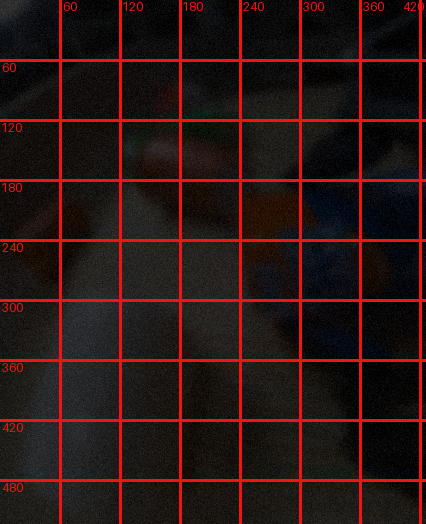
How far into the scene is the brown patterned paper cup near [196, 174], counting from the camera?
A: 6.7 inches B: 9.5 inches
A
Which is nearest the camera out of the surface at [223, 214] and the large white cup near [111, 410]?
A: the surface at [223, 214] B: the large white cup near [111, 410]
B
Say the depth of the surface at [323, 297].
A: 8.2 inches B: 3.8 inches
B
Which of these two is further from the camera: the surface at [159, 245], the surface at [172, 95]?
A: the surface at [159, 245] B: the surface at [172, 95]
B
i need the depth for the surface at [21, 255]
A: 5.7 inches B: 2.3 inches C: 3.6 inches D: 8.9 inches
D
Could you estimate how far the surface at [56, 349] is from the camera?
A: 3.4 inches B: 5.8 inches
A
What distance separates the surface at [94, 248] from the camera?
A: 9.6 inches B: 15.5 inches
A
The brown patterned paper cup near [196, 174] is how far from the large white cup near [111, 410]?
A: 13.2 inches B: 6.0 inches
B
